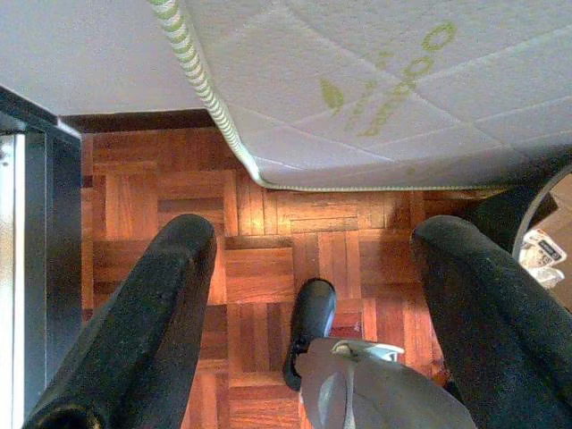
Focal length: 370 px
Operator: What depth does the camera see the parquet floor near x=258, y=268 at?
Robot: Approximately 0.658 m
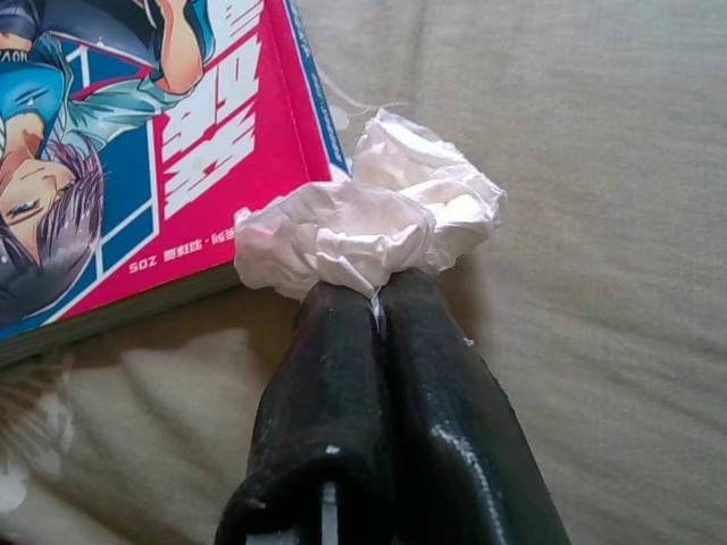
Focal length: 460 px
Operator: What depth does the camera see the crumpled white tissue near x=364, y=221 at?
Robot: Approximately 0.102 m
